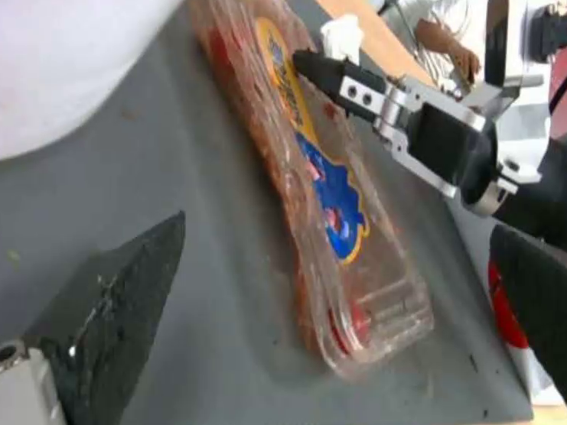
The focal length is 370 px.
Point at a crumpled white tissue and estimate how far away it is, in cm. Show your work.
Pixel: (343, 32)
Edge pixels: (320, 34), (362, 40)
Span in the image = √((362 − 320)² + (40 − 34)²) = 42 px
Physical span ≈ 4.5 cm
Distance = focal length × physical span ÷ span in the image = 370 × 4.5 ÷ 42 = 39.6 cm
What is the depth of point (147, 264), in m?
0.09
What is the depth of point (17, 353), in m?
0.07
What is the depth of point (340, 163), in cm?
25.3
